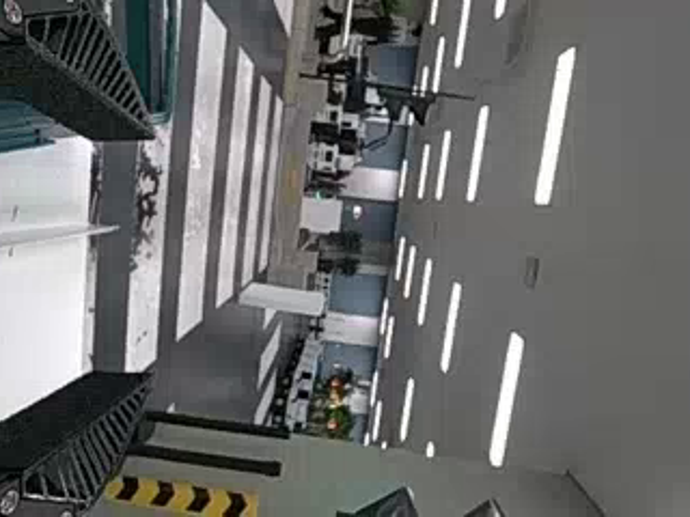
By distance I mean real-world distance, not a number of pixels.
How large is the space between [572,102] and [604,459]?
8.512 ft

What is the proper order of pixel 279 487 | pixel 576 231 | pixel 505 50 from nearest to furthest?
pixel 279 487
pixel 576 231
pixel 505 50

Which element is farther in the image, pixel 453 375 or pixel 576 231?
pixel 453 375

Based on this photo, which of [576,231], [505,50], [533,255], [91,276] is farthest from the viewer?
[505,50]

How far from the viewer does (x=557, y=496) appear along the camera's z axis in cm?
280.3

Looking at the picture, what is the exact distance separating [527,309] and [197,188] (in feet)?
9.441

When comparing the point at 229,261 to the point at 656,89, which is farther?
the point at 229,261

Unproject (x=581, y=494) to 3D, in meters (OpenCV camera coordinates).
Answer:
(1.401, 1.410, 2.860)

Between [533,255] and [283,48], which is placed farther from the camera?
[283,48]

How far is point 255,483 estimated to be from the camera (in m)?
2.561

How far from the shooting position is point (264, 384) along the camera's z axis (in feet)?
25.005

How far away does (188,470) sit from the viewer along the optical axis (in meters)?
2.514

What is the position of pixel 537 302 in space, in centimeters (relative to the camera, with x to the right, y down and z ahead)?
(156.5, 36.0, 390.8)

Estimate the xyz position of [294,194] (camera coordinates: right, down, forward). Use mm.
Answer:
(-838, -1039, 7587)

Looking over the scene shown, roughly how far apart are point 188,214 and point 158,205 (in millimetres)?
494

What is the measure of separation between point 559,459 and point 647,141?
2.103 m

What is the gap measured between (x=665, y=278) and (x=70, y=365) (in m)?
2.698

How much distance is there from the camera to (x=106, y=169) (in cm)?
198.6

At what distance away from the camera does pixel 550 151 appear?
3.979m

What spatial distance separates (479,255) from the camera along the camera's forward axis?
18.631ft

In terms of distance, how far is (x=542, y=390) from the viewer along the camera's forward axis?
361.6 centimetres

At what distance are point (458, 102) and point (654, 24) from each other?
531.2 centimetres

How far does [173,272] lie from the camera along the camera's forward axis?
2.941 meters
